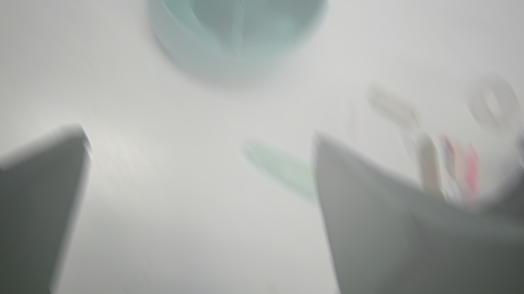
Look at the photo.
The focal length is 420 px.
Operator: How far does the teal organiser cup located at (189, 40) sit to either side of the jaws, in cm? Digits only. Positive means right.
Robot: -1.5
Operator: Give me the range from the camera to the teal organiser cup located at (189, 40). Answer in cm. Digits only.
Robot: 32.3
